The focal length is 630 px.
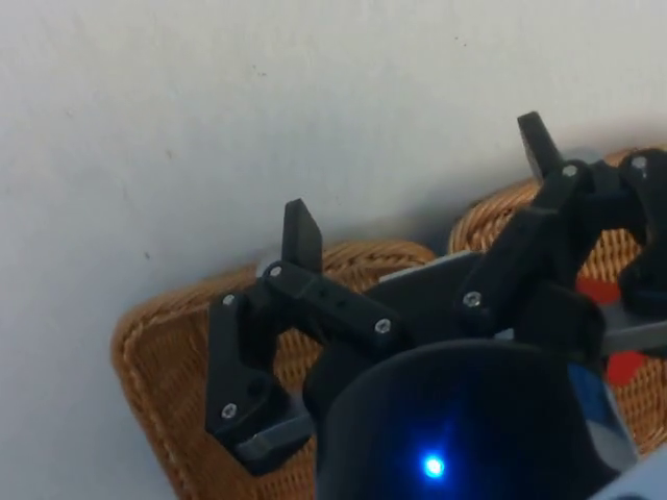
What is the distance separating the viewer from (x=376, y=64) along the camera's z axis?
0.366 m

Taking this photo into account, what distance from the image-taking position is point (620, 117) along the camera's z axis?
396mm

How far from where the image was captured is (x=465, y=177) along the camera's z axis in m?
0.404

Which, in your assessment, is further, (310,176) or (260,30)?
(310,176)

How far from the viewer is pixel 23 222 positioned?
1.267 feet

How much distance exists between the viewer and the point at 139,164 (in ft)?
1.239

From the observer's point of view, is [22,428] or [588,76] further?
[22,428]

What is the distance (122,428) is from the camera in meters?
0.464

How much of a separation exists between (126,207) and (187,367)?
0.111 metres

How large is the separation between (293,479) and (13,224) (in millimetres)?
275

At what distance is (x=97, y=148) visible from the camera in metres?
0.371

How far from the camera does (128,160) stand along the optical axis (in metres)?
0.376

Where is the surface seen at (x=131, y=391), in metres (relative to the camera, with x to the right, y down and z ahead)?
(-0.120, 0.076, 0.374)

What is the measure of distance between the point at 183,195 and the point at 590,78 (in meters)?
0.255

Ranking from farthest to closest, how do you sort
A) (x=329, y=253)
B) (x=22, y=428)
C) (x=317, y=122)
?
(x=22, y=428) → (x=317, y=122) → (x=329, y=253)

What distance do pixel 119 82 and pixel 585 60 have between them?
0.269 m

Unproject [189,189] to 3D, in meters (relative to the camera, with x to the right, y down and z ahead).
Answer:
(-0.089, -0.044, 0.388)

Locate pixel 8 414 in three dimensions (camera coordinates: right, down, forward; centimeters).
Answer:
(-22.9, 10.7, 44.8)

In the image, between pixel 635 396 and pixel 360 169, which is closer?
pixel 360 169

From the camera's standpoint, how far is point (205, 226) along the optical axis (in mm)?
400

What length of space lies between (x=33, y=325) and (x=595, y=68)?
38.7 centimetres

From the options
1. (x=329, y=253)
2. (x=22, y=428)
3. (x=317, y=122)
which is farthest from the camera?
(x=22, y=428)

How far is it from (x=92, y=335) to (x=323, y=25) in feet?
0.820
